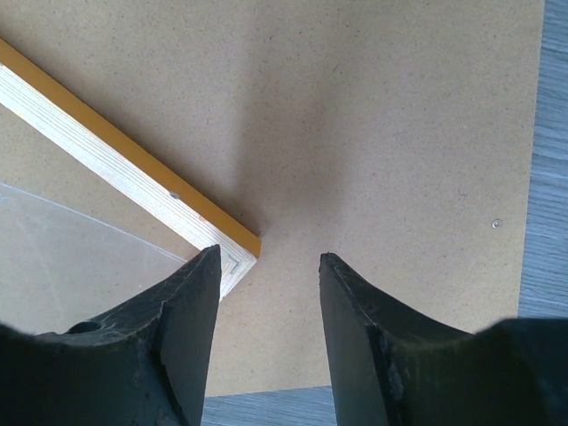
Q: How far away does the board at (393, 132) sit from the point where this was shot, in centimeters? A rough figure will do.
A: about 18 centimeters
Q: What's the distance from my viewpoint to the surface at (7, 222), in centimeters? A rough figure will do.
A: about 19 centimeters
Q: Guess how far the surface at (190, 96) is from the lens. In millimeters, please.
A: about 171 millimeters
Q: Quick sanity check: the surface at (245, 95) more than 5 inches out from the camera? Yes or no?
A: yes
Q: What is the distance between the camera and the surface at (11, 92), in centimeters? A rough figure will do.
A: about 15 centimeters
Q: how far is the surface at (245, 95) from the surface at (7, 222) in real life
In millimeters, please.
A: about 141 millimeters
